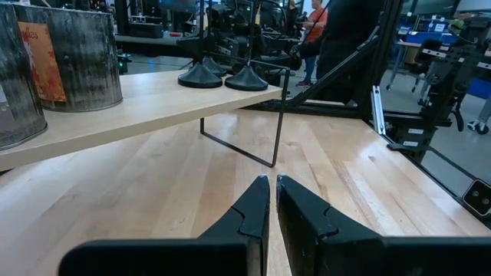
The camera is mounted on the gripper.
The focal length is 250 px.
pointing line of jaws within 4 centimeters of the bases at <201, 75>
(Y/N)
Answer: N
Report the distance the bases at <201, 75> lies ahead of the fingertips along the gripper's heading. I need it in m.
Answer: 0.282
